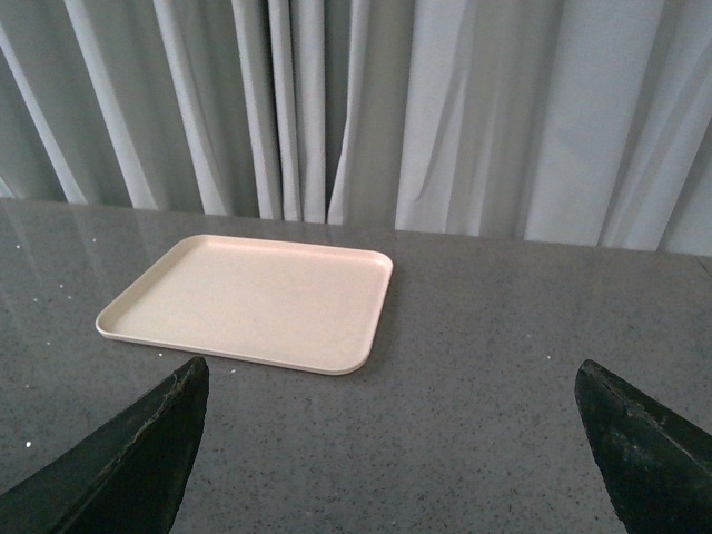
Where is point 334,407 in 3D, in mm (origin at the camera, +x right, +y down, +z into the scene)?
(-20, 121, 395)

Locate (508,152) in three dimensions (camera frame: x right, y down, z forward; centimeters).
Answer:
(20.6, -16.1, 59.7)

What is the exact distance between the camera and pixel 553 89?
1.746ft

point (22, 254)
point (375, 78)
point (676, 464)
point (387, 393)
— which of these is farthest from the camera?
point (22, 254)

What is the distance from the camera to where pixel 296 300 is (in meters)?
0.528

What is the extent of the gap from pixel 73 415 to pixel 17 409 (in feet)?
0.177

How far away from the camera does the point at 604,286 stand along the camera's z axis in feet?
1.816

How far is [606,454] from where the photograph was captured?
0.088m

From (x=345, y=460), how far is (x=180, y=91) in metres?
0.545

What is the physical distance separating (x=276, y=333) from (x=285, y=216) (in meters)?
0.285

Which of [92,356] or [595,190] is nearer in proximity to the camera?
[92,356]

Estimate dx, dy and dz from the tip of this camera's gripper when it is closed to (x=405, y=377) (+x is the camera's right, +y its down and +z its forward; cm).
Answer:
(3.9, 7.8, 32.4)

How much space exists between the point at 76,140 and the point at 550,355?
0.788 metres

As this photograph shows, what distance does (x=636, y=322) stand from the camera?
49.3 centimetres

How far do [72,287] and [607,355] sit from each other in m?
0.627

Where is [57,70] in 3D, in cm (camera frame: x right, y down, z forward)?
(-46.3, -31.2, 67.9)

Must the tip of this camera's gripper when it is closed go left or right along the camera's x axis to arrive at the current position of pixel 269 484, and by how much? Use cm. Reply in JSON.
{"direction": "left", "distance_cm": 7.3}

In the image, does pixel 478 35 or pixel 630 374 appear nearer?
pixel 630 374

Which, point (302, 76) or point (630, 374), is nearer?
point (630, 374)

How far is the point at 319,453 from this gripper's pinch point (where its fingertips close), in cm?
28.6

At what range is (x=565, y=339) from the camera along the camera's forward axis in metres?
0.470

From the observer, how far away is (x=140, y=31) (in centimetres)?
62.1

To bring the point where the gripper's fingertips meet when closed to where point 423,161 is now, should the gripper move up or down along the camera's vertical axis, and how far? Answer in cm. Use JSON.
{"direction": "up", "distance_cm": 17.1}

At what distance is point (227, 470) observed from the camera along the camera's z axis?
34.3cm

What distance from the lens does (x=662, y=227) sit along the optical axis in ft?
1.923

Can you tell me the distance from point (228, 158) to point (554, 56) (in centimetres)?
48.1

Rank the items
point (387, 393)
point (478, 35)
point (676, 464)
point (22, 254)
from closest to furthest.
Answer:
point (676, 464) < point (387, 393) < point (478, 35) < point (22, 254)
